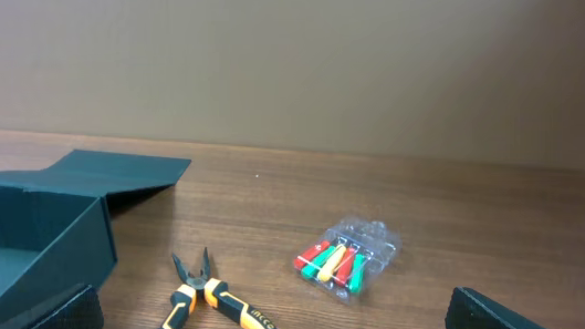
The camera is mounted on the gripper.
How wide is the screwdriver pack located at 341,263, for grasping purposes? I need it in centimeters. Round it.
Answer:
Roughly 7 centimeters
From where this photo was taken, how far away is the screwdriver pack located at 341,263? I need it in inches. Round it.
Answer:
Roughly 14 inches
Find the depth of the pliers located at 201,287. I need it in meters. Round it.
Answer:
Roughly 0.32 meters
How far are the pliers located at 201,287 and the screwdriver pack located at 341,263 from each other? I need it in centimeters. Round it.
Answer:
Roughly 14 centimeters
